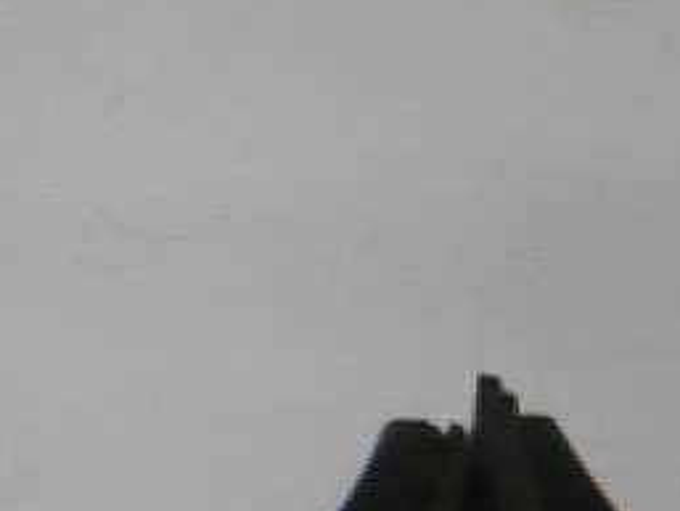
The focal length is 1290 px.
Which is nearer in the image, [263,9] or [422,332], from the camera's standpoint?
[422,332]

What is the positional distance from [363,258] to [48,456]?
104 mm

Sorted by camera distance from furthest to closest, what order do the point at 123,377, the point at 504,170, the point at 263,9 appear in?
the point at 263,9
the point at 504,170
the point at 123,377

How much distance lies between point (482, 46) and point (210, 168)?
10.3 cm

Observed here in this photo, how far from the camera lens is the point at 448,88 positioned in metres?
0.43

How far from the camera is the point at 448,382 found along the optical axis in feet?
1.19

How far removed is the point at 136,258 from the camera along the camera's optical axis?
1.278 ft

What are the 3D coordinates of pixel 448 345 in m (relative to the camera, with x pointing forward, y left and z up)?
(0.370, -0.031, -0.026)

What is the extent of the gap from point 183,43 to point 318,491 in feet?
0.55

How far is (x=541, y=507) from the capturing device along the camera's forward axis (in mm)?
103

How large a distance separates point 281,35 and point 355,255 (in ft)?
0.31

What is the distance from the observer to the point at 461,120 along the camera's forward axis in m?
0.42

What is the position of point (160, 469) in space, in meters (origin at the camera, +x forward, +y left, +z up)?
(0.351, 0.047, -0.056)

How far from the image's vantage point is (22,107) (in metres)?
0.42

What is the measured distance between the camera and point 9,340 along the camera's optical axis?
37.5 centimetres

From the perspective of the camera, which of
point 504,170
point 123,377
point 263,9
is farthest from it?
point 263,9

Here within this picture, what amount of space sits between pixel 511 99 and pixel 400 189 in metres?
0.05

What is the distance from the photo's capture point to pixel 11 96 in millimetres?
427

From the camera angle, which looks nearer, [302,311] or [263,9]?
[302,311]

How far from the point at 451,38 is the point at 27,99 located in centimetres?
14.0

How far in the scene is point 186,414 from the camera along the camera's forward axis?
0.36m

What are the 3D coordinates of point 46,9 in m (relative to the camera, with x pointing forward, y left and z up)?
(0.449, 0.099, 0.083)

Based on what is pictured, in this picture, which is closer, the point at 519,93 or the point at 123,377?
the point at 123,377
